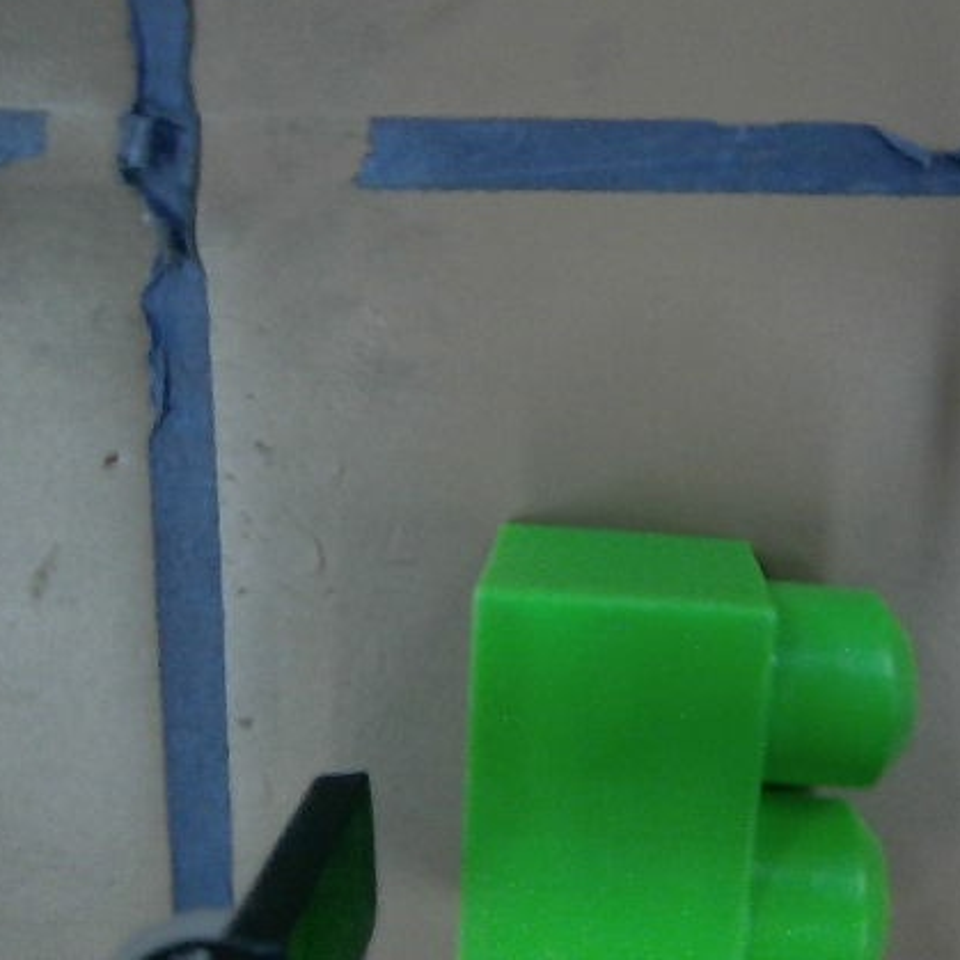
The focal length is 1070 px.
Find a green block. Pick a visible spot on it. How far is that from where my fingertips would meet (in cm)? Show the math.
Where the fingertips would meet: at (690, 793), depth ≈ 16.0 cm
Green block: at (656, 683), depth ≈ 13.1 cm
Forward = object depth - fingertip depth = 13.1 - 16.0 = -2.9 cm
Right of the fingertips ≈ -0.6 cm
Down from the fingertips ≈ -2.4 cm
Straight-line distance = √(forward² + right² + down²) = √((-2.9)² + (-0.6)² + (-2.4)²) = 3.8 cm
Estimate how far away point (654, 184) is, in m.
0.153
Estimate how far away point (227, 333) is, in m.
0.158
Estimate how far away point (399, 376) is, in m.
0.158
